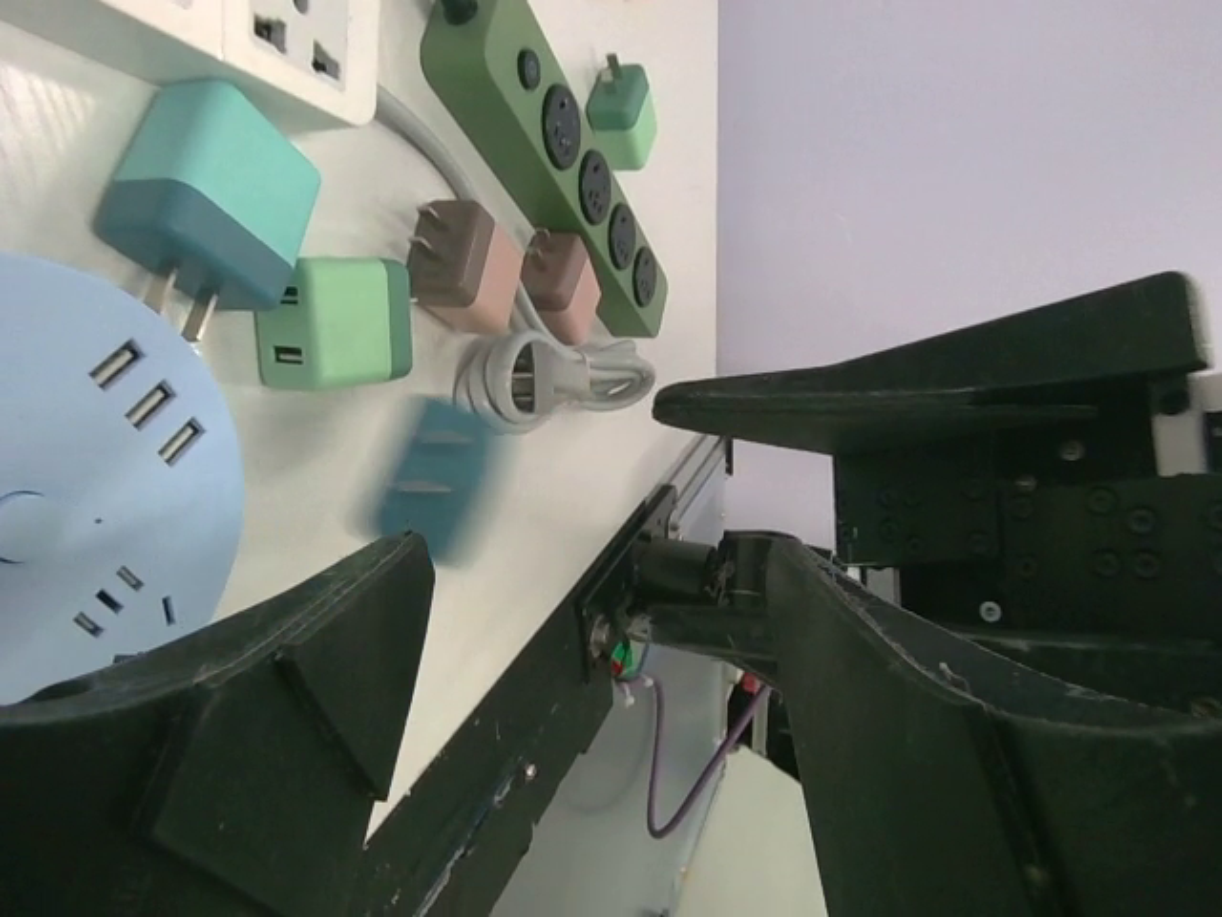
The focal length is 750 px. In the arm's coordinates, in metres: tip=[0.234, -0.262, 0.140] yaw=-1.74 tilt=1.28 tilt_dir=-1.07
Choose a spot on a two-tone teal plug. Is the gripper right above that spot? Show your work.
Two-tone teal plug: pixel (210, 199)
Spot straight below the gripper: (209, 489)
Gap right in the image ≈ 0.011 m
Gap up in the image ≈ 0.071 m
Image right, in the arm's axes = (cos(yaw), sin(yaw)) = (cos(-1.74), sin(-1.74)) = (-0.168, -0.986)
Image up, in the arm's axes = (-sin(yaw), cos(yaw)) = (0.986, -0.168)
Move = gap right × image right + gap up × image up = 0.011 × (-0.168, -0.986) + 0.071 × (0.986, -0.168) = (0.068, -0.023) m
Target = tip + move = (0.234, -0.262) + (0.068, -0.023) = (0.302, -0.285) m
Distance to move = √(0.068² + (-0.023)²) = 0.072 m
Lined up (within 0.02 m)? 0.072 ≥ 0.02, so no
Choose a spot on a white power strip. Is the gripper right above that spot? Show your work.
White power strip: pixel (302, 56)
Spot straight below the gripper: (209, 489)
Gap right in the image ≈ 0.042 m
Gap up in the image ≈ 0.110 m
Image right, in the arm's axes = (cos(yaw), sin(yaw)) = (cos(-1.74), sin(-1.74)) = (-0.168, -0.986)
Image up, in the arm's axes = (-sin(yaw), cos(yaw)) = (0.986, -0.168)
Move = gap right × image right + gap up × image up = 0.042 × (-0.168, -0.986) + 0.110 × (0.986, -0.168) = (0.101, -0.060) m
Target = tip + move = (0.234, -0.262) + (0.101, -0.060) = (0.335, -0.322) m
Distance to move = √(0.101² + (-0.060)²) = 0.117 m
Lined up (within 0.02 m)? 0.117 ≥ 0.02, so no
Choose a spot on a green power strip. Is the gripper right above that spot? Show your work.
Green power strip: pixel (493, 71)
Spot straight below the gripper: (209, 489)
Gap right in the image ≈ 0.143 m
Gap up in the image ≈ 0.128 m
Image right, in the arm's axes = (cos(yaw), sin(yaw)) = (cos(-1.74), sin(-1.74)) = (-0.168, -0.986)
Image up, in the arm's axes = (-sin(yaw), cos(yaw)) = (0.986, -0.168)
Move = gap right × image right + gap up × image up = 0.143 × (-0.168, -0.986) + 0.128 × (0.986, -0.168) = (0.102, -0.163) m
Target = tip + move = (0.234, -0.262) + (0.102, -0.163) = (0.336, -0.425) m
Distance to move = √(0.102² + (-0.163)²) = 0.192 m
Lined up (within 0.02 m)? 0.192 ≥ 0.02, so no
